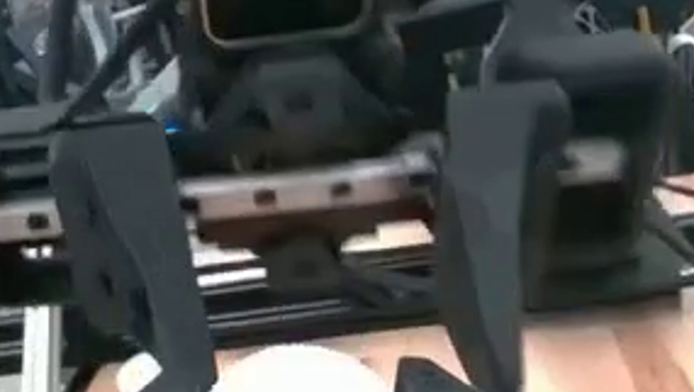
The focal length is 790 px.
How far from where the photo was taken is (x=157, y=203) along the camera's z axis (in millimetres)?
177

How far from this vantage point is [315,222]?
0.714 feet

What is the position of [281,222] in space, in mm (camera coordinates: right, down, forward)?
(-19, 8, 216)

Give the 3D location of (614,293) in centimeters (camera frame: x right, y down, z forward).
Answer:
(16.4, 6.3, 52.3)

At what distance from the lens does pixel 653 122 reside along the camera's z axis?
0.745 feet

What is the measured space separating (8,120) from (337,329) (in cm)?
39.6

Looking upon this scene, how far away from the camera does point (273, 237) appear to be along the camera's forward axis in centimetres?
21.9

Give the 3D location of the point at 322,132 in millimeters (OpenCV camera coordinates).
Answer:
(-8, -16, 212)

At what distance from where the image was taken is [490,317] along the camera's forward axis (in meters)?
0.165

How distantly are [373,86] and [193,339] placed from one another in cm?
9.0

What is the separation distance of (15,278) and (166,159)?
64mm

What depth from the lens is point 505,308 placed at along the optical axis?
0.545 ft

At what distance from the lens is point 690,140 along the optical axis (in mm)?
1268

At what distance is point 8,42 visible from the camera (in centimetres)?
49.8

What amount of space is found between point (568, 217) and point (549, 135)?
0.044 meters

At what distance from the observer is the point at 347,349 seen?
1.801 feet
